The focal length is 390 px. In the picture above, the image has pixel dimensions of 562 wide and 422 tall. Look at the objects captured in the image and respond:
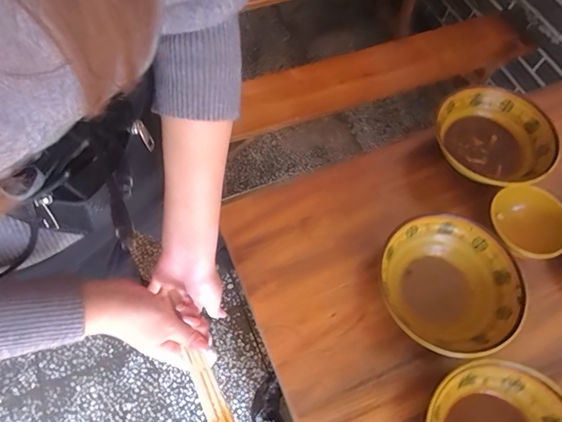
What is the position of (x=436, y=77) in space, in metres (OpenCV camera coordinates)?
(0.474, -0.408, 1.233)

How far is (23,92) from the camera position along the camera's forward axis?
20.6 cm

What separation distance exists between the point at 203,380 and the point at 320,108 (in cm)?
89.5

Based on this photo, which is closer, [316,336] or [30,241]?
[30,241]

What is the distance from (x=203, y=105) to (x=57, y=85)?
0.14 m

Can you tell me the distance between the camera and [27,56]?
0.20 meters

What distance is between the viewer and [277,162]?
153.4 cm

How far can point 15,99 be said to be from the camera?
20.5 cm

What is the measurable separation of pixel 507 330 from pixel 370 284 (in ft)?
0.58

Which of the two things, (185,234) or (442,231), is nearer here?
(185,234)

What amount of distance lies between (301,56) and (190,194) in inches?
63.70

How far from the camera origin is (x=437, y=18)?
5.631ft

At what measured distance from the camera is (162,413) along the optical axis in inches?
45.06

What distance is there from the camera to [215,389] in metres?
0.41

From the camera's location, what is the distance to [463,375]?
19.10 inches

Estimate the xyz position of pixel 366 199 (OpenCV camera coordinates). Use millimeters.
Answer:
(140, -19, 661)

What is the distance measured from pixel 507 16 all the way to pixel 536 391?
1.36 m

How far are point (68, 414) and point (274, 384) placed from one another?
0.65 meters

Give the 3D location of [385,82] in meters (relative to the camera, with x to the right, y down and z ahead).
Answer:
(0.308, -0.383, 1.189)

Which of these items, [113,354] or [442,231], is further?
[113,354]

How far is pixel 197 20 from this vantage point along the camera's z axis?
308 millimetres

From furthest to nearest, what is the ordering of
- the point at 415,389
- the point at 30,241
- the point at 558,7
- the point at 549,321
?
1. the point at 558,7
2. the point at 549,321
3. the point at 415,389
4. the point at 30,241

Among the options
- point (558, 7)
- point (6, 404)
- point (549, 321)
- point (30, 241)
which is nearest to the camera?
point (30, 241)
